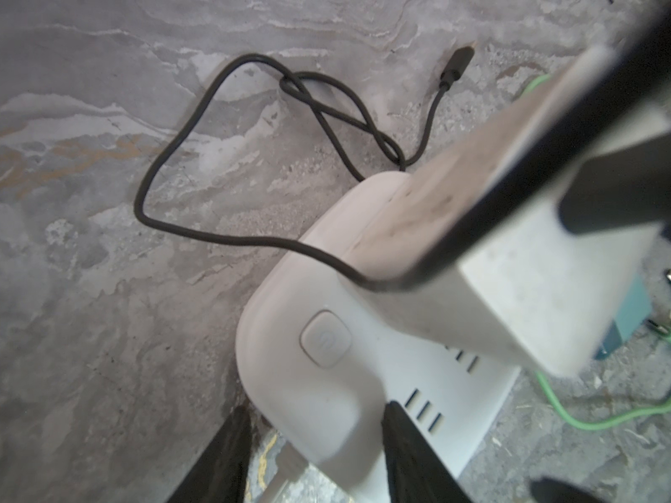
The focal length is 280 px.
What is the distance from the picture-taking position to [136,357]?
0.101 metres

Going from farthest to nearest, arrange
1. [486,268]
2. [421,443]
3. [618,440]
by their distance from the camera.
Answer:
[618,440] > [421,443] > [486,268]

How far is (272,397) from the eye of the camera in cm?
8.5

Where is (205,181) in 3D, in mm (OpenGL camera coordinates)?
(-54, 27, -113)

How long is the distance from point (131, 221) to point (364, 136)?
4.18 inches

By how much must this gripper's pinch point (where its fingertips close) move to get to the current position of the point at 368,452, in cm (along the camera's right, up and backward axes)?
(1.8, -1.0, -0.1)

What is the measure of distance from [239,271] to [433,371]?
83 mm

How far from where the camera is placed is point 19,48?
0.316 feet

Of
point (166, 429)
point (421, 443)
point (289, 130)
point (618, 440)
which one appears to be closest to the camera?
point (421, 443)

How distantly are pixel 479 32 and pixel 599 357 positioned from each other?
172mm

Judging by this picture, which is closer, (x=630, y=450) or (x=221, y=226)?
(x=221, y=226)

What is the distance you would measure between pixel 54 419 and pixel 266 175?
0.114 metres

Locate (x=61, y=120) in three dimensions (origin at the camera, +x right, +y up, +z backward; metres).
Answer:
(-0.102, 0.046, -0.099)

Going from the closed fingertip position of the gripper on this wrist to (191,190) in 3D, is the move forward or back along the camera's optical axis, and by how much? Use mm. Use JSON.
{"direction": "forward", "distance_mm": 18}

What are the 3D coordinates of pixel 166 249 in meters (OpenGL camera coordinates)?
(-0.066, 0.001, -0.107)

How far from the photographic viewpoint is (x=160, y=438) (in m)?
0.101

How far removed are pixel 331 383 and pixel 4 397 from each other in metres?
0.111

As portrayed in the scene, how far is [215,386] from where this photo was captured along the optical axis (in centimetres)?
10.9

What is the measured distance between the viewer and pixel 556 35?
0.186 metres

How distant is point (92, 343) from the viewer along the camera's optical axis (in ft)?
0.317

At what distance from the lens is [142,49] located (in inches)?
4.31

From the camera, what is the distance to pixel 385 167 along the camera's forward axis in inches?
5.53

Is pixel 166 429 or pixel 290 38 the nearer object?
pixel 166 429

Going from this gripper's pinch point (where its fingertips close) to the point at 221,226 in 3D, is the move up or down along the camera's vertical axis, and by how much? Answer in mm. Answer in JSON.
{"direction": "up", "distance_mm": 62}

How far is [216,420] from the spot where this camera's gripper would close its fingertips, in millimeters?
44

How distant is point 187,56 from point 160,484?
0.158 m

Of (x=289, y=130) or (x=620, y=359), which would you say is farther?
(x=620, y=359)
